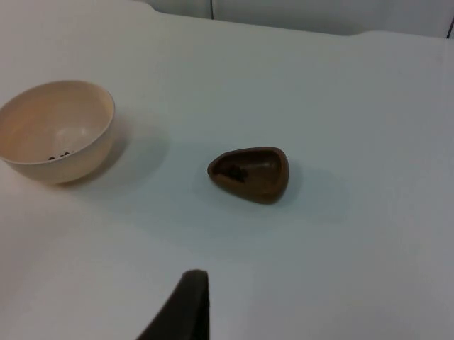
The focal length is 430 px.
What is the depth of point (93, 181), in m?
0.529
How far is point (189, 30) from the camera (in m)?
0.751
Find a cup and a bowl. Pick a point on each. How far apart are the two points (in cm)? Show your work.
Cup: at (265, 173), depth: about 50.8 cm
Bowl: at (43, 120), depth: about 56.3 cm
Gap in the image plane: about 29.1 cm
Depth gap = 56.3 - 50.8 = 5.5 cm
Straight-line distance = sqrt(gap in the image plane^2 + depth gap^2) = sqrt(29.1^2 + 5.5^2) = 29.6 cm
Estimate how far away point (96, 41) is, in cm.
74.2
